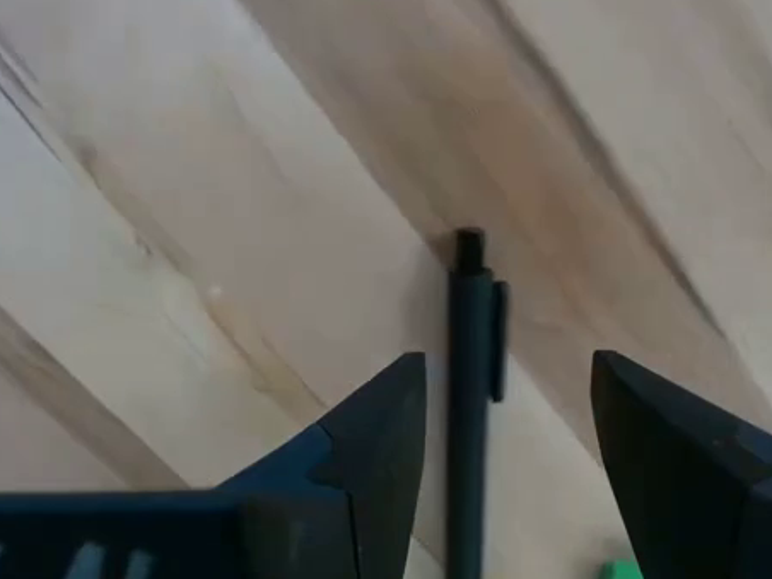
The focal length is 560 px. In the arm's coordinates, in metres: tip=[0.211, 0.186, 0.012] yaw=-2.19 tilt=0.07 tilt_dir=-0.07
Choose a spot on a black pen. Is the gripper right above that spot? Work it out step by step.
Black pen: pixel (470, 405)
Going straight down, the gripper lands at: (510, 333)
Error right in the image ≈ -0.009 m
Error up in the image ≈ -0.018 m
Image right, in the arm's axes = (cos(yaw), sin(yaw)) = (cos(-2.19), sin(-2.19)) = (-0.580, -0.814)
Image up, in the arm's axes = (-sin(yaw), cos(yaw)) = (0.814, -0.580)
Move = error right × image right + error up × image up = -0.009 × (-0.580, -0.814) + (-0.018) × (0.814, -0.580) = (-0.009, 0.018) m
Target = tip + move = (0.211, 0.186) + (-0.009, 0.018) = (0.202, 0.204) m
Length of the move = √((-0.009)² + 0.018²) = 0.02012 m
Lined up (within 0.02 m)? 0.02012 ≥ 0.02, so no
